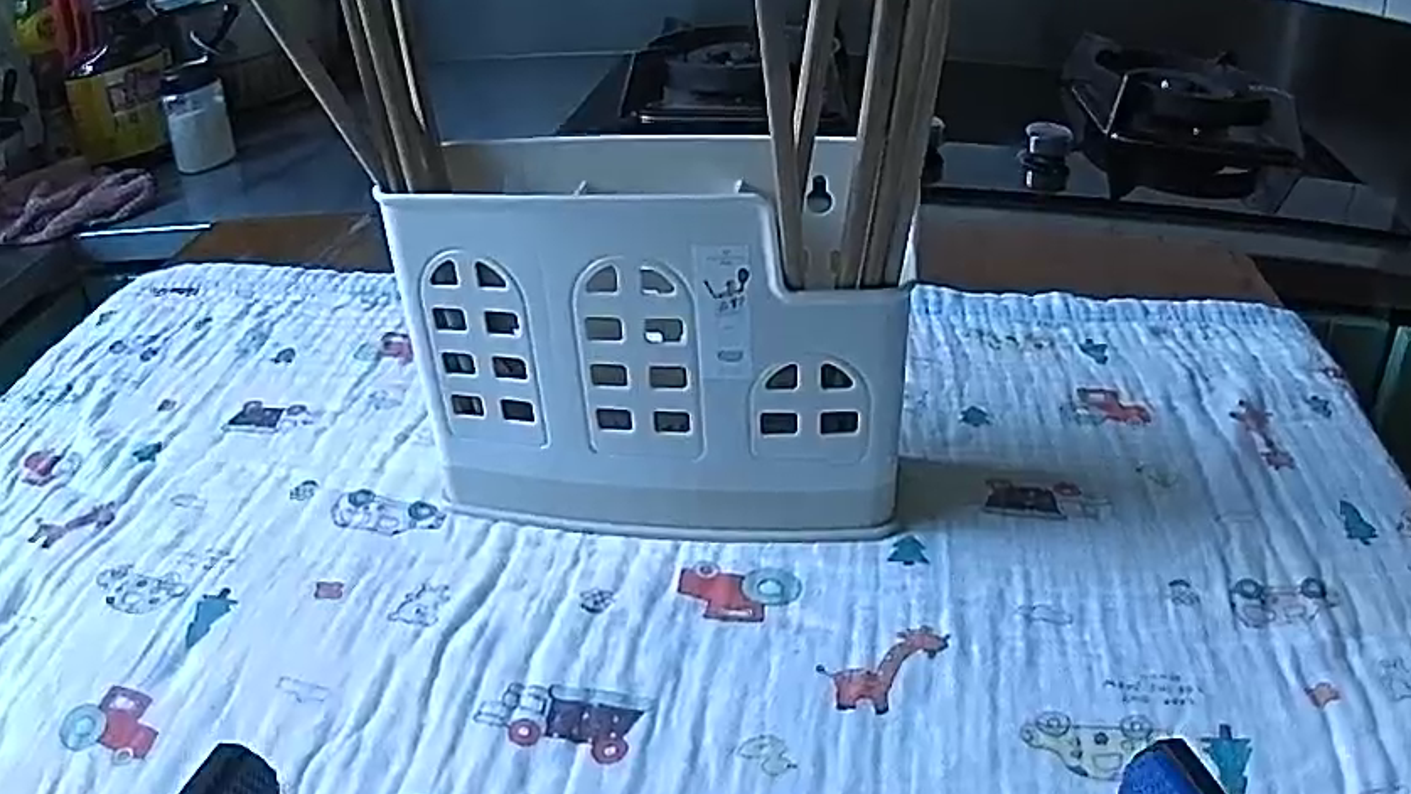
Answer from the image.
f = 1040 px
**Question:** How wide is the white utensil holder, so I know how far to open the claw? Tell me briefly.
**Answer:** It's about 0.184 metres across.

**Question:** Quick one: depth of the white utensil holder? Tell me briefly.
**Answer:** The white utensil holder sits about 0.374 metres away.

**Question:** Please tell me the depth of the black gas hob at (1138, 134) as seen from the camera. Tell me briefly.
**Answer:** I'd say 0.843 metres.

